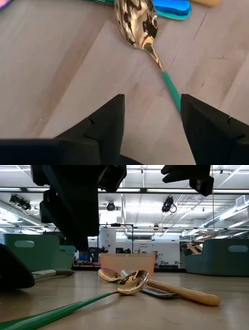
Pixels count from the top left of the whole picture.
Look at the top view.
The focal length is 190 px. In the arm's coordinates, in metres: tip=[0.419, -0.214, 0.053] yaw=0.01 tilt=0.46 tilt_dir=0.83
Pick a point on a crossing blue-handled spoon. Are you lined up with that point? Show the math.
Crossing blue-handled spoon: at (172, 6)
Where the gripper would land: (128, 92)
Offset right in the image ≈ 0.037 m
Offset up in the image ≈ 0.076 m
Image right, in the arm's axes = (cos(yaw), sin(yaw)) = (cos(0.01), sin(0.01)) = (1.000, 0.010)
Image up, in the arm's axes = (-sin(yaw), cos(yaw)) = (-0.010, 1.000)
Move = offset right × image right + offset up × image up = 0.037 × (1.000, 0.010) + 0.076 × (-0.010, 1.000) = (0.036, 0.076) m
Target = tip + move = (0.419, -0.214) + (0.036, 0.076) = (0.455, -0.138) m
Distance to move = √(0.036² + 0.076²) = 0.084 m
Lined up (within 0.02 m)? 0.084 ≥ 0.02, so no
